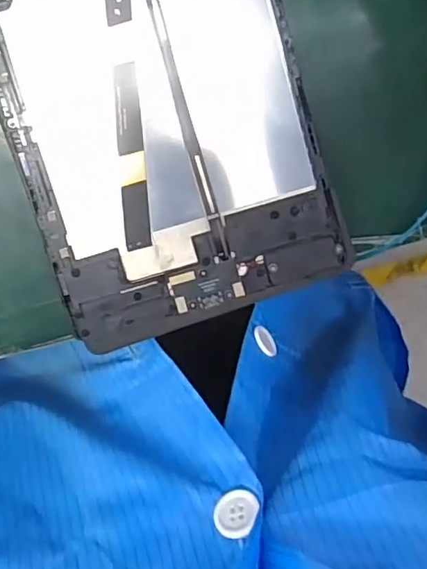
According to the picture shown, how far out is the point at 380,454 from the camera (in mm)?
266

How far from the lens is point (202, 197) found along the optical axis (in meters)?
0.279

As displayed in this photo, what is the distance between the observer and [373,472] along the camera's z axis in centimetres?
25.4

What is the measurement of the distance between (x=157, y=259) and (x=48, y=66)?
0.376 ft

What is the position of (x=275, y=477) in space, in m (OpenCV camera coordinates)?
(0.026, 0.083, 0.268)

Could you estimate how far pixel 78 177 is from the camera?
0.894 feet

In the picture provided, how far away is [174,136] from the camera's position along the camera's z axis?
270 millimetres

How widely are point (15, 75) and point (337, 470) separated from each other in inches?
9.24

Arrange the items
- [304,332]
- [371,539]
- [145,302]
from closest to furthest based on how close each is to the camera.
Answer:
[371,539] → [145,302] → [304,332]

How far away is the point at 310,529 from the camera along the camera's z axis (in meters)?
0.245

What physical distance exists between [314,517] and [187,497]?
53mm

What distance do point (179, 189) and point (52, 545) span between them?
0.556ft

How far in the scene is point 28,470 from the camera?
0.280 m

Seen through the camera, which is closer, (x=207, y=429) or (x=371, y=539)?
(x=371, y=539)

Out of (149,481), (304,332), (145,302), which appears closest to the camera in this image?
(149,481)

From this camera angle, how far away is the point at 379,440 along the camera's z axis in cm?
27.4

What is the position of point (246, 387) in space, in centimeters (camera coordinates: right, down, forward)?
(1.7, 5.5, 32.7)

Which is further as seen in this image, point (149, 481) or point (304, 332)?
point (304, 332)

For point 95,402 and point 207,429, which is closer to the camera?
point 207,429

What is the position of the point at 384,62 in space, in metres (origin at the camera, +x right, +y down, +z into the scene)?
(0.096, -0.126, 0.306)

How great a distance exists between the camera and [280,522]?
24.7 cm

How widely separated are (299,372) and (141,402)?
102 mm

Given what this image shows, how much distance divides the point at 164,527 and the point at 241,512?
0.107 feet
